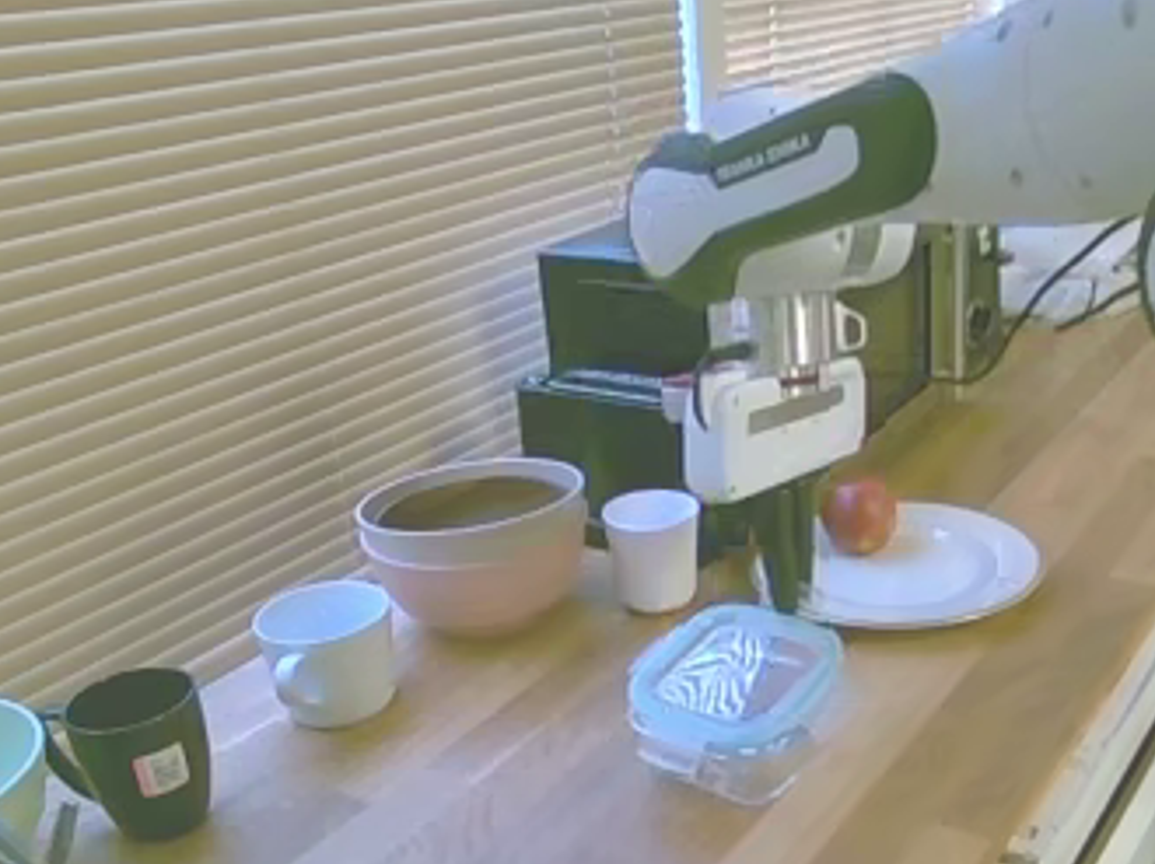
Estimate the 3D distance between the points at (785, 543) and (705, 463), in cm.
11.2
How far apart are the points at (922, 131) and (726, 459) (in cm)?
29.0
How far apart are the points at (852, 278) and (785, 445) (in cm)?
13.9
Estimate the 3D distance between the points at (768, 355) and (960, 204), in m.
0.271
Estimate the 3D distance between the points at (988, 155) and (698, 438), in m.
0.308
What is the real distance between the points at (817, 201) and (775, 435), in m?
0.255
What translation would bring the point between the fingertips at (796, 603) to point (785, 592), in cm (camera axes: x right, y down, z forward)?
-0.8, -0.7, -0.9
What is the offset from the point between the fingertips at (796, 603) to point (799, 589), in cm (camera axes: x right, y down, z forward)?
0.2, -1.0, -1.7
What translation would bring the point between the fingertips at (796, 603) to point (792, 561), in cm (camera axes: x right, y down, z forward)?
-0.4, -2.9, -2.5
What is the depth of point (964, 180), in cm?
63.5
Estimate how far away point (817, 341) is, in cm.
91.1
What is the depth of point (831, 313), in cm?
91.9
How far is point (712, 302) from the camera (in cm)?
79.9
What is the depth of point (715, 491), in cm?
88.5
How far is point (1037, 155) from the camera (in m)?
0.608
